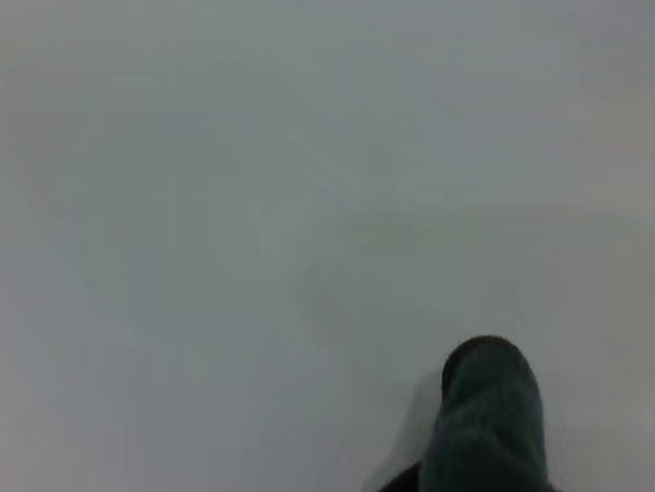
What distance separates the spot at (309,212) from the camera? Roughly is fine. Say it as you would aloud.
twenty-eight centimetres
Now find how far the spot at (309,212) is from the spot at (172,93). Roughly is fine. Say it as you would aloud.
six centimetres
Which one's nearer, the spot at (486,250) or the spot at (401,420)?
the spot at (401,420)
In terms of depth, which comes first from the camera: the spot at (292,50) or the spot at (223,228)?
the spot at (223,228)
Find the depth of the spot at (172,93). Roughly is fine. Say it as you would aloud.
thirty centimetres
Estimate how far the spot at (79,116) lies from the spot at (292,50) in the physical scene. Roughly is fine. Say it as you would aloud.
seven centimetres
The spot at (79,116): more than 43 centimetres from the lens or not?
no
